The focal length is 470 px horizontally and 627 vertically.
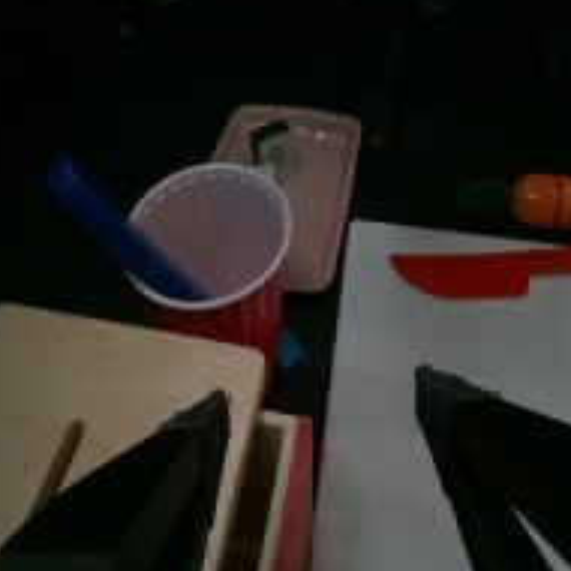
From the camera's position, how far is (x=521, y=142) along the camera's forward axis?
1.454ft

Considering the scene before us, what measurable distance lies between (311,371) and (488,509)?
21.0 centimetres

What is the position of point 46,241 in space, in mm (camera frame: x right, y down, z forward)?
(-204, -27, 409)

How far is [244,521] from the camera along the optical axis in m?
0.234

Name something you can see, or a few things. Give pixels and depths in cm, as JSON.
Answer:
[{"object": "wooden box", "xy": [19, 419], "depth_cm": 19.0}]

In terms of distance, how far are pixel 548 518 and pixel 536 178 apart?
0.336 metres

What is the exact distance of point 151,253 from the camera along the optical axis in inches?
9.03

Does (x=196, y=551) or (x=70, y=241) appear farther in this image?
(x=70, y=241)

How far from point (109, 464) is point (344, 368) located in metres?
0.228

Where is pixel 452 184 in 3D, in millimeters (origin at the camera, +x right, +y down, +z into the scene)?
(151, -68, 415)

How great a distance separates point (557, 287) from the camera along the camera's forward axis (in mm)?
338

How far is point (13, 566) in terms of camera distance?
7.1cm

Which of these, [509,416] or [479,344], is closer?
[509,416]

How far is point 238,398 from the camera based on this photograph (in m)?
0.190

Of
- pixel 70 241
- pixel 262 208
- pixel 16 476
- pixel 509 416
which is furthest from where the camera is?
pixel 70 241

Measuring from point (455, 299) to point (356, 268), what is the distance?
77mm

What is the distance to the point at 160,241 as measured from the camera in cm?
27.7

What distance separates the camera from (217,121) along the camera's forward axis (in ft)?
1.626
